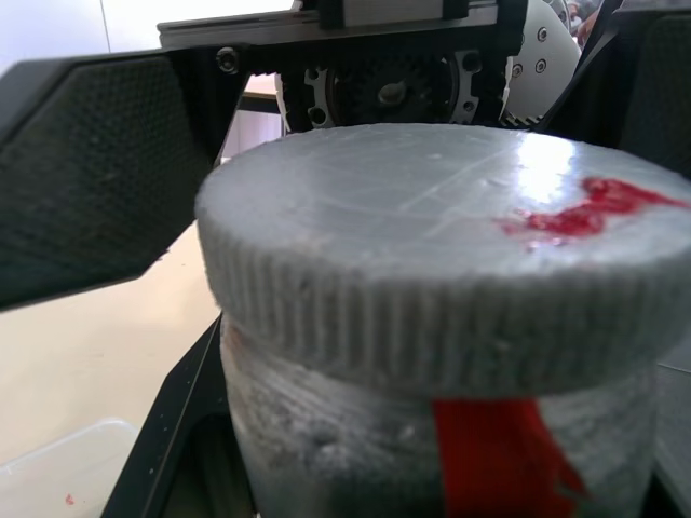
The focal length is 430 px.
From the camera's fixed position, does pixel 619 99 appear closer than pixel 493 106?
Yes

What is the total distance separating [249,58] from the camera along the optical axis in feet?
0.319

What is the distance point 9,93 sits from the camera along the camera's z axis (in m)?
0.054

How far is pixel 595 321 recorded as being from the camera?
48 millimetres

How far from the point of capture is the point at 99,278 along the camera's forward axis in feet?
0.205

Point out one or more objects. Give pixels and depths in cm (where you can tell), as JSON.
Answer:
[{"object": "jar", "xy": [357, 442], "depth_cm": 5.6}, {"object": "lid", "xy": [432, 247], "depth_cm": 5.0}, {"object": "clear box", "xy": [66, 474]}]

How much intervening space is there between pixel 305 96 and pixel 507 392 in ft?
0.273

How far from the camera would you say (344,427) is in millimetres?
56

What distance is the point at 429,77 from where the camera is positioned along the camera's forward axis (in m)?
0.101

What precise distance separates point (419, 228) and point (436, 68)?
0.207ft

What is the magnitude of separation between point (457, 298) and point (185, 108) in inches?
2.34

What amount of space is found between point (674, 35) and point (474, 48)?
0.039m

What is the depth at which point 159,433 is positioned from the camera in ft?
0.201

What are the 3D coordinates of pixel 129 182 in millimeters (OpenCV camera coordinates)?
(-34, -12, 66)

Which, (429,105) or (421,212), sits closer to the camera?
(421,212)

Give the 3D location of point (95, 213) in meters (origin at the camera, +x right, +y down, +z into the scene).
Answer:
(-0.036, -0.007, 0.061)

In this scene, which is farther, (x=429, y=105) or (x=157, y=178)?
(x=429, y=105)

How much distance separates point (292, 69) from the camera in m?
0.097
